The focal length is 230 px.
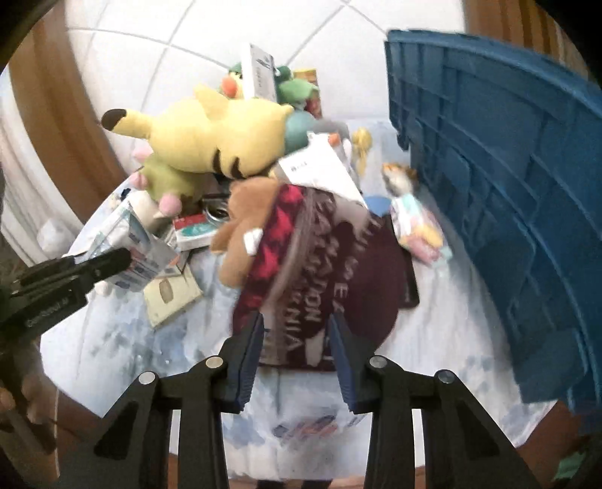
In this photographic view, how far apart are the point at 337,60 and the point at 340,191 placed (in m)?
0.614

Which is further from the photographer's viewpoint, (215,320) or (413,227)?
(215,320)

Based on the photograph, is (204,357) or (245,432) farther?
(204,357)

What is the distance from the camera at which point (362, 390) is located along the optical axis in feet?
0.203

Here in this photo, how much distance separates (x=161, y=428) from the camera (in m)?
0.045

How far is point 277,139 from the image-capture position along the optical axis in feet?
0.930

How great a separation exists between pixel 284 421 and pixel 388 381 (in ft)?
0.664

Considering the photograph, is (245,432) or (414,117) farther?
(414,117)

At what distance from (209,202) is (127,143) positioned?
769mm

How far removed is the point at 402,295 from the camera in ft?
0.821

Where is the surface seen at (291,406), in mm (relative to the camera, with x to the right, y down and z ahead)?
(-6, 161, 213)

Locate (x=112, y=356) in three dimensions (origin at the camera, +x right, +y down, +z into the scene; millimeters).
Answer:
(-310, 169, 273)

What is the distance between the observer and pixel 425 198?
370mm

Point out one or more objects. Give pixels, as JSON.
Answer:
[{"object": "blue crate", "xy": [507, 187]}]

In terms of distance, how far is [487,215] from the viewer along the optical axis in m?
0.174

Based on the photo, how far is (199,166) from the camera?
303mm

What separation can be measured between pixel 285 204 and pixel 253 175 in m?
0.129

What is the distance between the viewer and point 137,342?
0.285 metres
